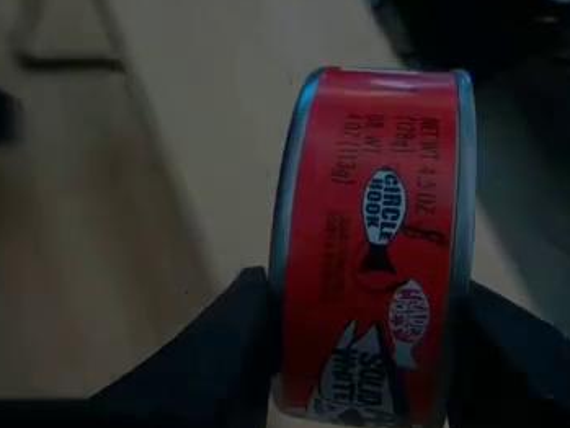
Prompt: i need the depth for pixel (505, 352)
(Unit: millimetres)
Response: about 69 mm

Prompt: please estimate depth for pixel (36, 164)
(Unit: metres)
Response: about 0.351 m

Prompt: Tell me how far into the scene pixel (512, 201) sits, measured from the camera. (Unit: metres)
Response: about 2.214 m

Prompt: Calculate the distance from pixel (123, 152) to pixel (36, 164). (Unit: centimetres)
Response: about 6.0 cm

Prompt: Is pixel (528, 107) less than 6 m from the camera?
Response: yes

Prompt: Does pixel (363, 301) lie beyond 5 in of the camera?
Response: no

